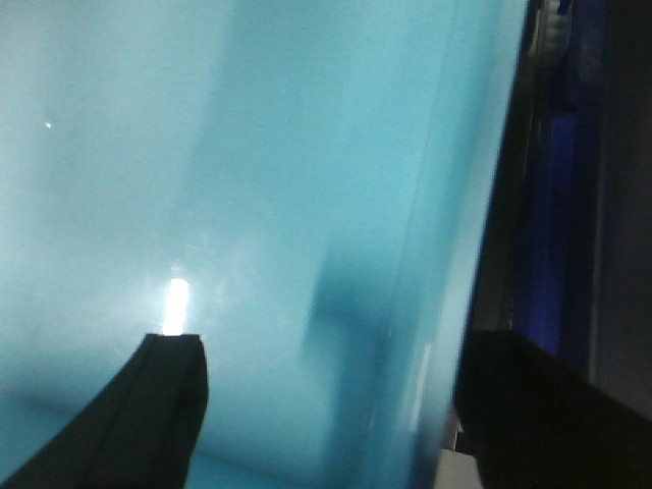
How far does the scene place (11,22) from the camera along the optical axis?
217 mm

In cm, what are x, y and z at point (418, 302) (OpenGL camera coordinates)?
(3.7, -3.0, -20.1)

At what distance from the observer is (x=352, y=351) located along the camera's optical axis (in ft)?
0.700

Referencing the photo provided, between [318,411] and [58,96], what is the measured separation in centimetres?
17.1

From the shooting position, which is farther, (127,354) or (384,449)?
(127,354)

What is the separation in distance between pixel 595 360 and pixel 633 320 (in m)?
0.022

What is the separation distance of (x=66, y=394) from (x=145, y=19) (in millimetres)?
160

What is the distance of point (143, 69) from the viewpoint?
0.215 m

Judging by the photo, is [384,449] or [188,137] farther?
[188,137]

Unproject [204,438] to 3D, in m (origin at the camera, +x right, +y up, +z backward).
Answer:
(-0.049, -0.086, -0.207)

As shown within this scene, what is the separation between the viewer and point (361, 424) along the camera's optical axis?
0.207 m

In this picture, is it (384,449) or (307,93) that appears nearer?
(384,449)

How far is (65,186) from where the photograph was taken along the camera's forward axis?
21.0cm

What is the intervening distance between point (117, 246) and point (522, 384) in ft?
0.561

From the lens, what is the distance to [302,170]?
0.214m

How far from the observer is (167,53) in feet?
0.706

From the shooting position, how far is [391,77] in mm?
219

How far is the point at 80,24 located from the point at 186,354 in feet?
0.600

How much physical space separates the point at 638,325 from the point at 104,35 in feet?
0.823

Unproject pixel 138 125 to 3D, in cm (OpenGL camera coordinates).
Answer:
(-7.8, 4.3, -21.2)

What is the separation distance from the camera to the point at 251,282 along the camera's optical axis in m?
0.215
